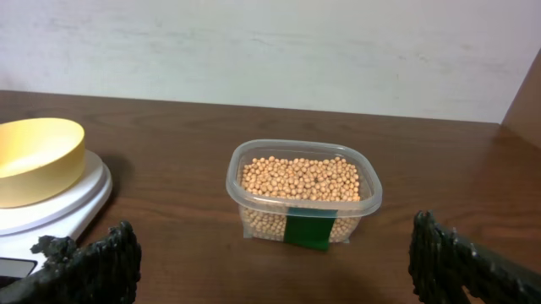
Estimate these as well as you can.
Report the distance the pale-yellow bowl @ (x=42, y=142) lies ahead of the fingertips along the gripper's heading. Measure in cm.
23.0 cm
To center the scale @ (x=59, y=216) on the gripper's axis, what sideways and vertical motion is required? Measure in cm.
Left: 21.1 cm; down: 10.3 cm
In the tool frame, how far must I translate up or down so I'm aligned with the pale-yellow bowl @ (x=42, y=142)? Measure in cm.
Down: 5.7 cm
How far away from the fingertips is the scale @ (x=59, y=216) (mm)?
277 mm
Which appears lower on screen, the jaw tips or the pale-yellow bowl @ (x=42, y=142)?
The jaw tips
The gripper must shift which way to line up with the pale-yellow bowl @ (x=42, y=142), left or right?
Left
